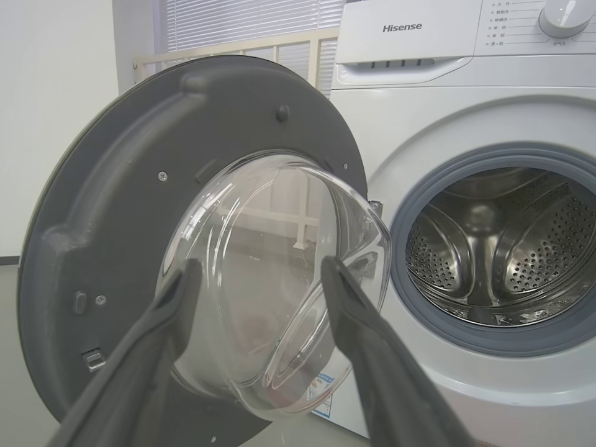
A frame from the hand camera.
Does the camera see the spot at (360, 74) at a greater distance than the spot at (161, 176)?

yes

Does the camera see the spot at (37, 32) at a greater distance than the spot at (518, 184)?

yes

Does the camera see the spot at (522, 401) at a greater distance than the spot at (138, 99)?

yes

